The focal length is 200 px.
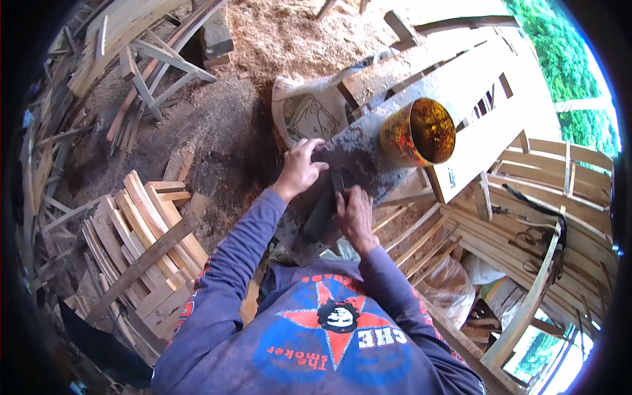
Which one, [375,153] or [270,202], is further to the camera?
[375,153]

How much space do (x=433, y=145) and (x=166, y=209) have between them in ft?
3.687

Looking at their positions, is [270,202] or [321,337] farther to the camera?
[270,202]

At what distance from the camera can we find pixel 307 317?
0.949ft

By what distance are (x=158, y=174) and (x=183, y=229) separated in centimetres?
79.5

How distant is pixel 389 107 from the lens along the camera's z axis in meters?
0.535

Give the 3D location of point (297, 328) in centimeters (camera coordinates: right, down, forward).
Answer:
(-3.1, 19.0, 26.1)

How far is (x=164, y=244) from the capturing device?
0.661m

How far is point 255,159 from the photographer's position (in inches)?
51.08

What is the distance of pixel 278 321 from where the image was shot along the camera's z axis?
0.261 m

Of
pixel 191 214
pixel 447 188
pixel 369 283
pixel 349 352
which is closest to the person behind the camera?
pixel 349 352

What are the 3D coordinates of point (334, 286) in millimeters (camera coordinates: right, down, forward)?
(34, 175, 391)

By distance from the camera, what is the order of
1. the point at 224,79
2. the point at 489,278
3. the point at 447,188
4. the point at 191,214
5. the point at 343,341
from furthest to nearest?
the point at 489,278, the point at 224,79, the point at 191,214, the point at 447,188, the point at 343,341

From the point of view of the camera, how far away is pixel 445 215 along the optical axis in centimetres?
148.2

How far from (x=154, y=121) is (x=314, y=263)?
4.944 ft

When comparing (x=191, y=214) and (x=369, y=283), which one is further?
(x=191, y=214)

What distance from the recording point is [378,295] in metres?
0.379

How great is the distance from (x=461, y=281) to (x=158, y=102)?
2775mm

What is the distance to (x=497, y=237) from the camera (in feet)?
3.314

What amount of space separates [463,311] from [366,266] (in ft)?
6.066

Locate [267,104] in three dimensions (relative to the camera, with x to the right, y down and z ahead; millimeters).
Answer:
(-347, -667, 1241)

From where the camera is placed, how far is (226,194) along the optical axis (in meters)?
1.270

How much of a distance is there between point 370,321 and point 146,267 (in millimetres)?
962
